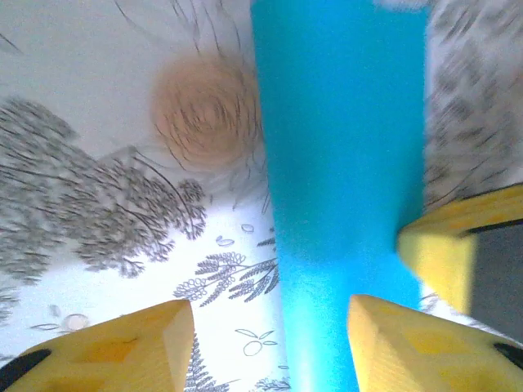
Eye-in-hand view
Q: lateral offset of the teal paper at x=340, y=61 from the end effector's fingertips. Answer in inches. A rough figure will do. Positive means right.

1

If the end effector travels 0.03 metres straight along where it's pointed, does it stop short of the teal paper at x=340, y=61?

Yes

